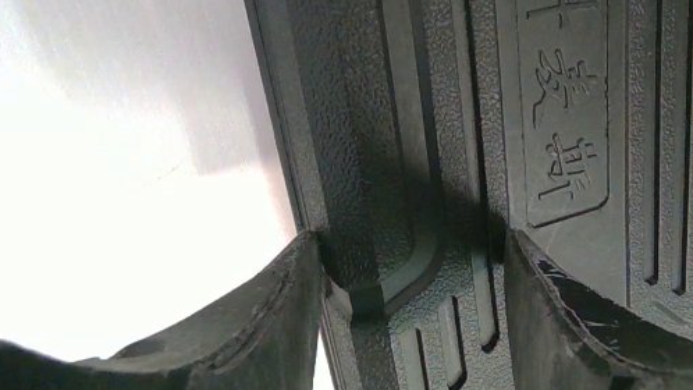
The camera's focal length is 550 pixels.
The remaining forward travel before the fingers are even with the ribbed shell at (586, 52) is 32 mm.
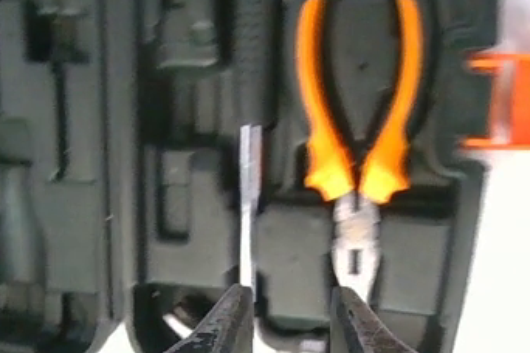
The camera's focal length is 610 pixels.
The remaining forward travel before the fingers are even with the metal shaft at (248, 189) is 88 mm.
